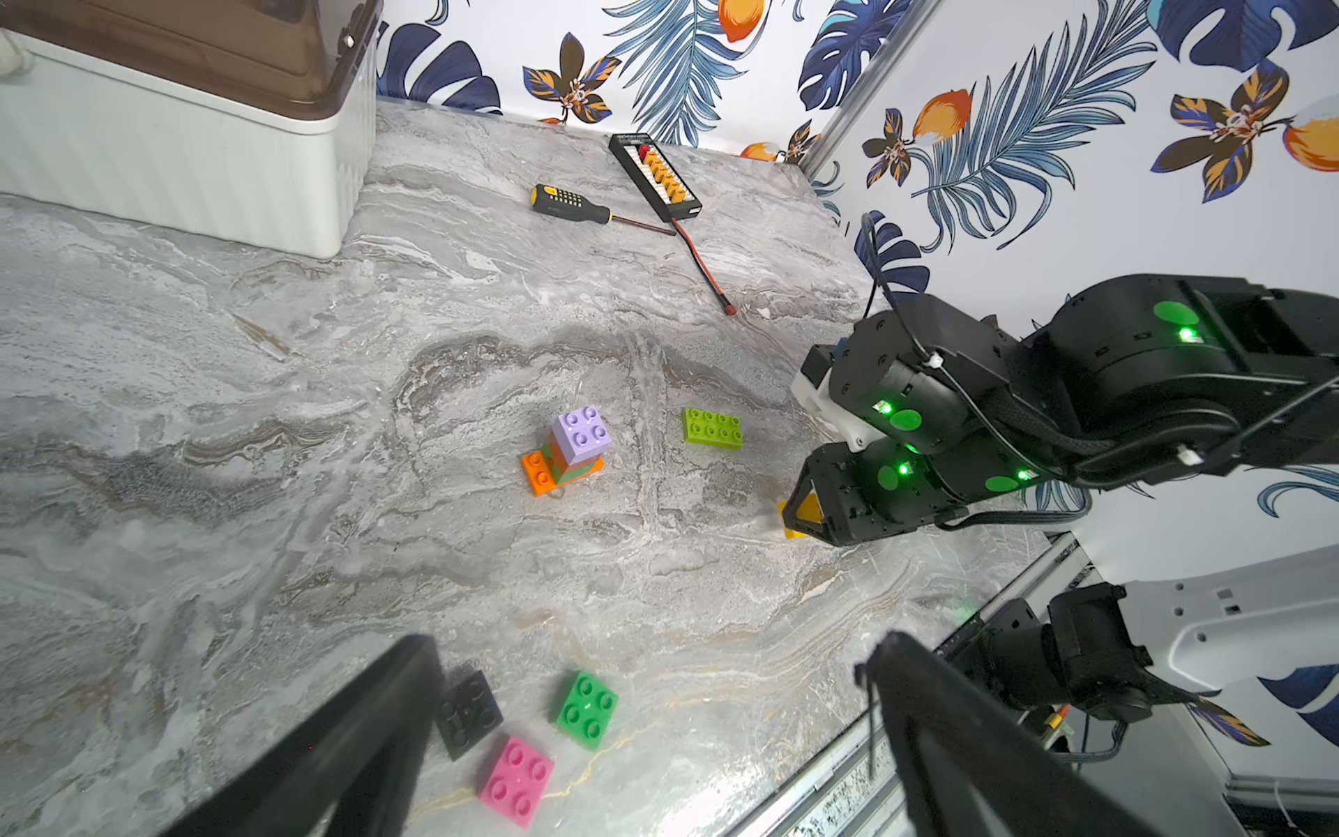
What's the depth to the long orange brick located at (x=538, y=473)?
37.8 centimeters
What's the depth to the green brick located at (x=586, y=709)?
30.5 centimeters
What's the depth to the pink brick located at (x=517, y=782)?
27.5 centimeters
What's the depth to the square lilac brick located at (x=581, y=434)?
34.8 centimeters
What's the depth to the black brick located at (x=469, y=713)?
27.7 centimeters
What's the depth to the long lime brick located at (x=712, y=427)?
47.4 centimeters
